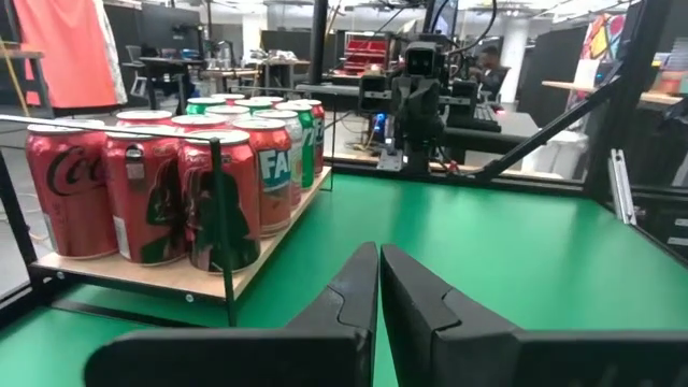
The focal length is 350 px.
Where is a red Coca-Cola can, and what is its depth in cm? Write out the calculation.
Location: (195, 123)
Edges: (173, 124), (227, 124)
Size in pixels = 227 − 173 = 54 px
Physical size ≈ 5.5 cm
Distance from the camera = focal length × physical size / size in pixels = 350 × 5.5 / 54 = 35.6 cm
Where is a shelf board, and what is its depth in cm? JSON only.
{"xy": [175, 275], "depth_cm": 33.1}
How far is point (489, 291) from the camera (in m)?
0.43
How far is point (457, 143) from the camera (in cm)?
114.7
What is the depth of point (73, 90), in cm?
441.1
